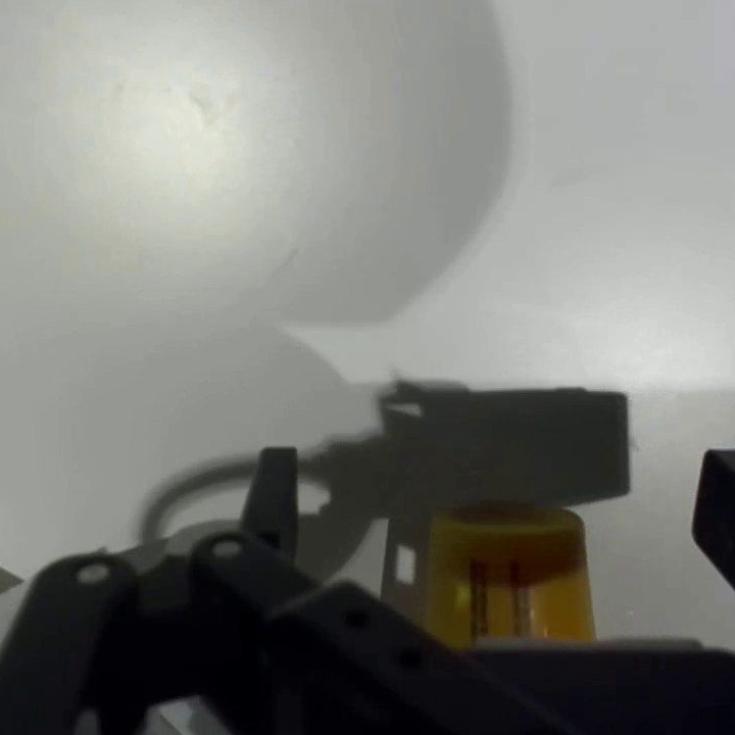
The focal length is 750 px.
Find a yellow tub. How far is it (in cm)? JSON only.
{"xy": [508, 577], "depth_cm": 16.9}
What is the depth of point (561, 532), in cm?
17.5
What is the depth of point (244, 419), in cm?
21.1
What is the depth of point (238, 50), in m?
0.197
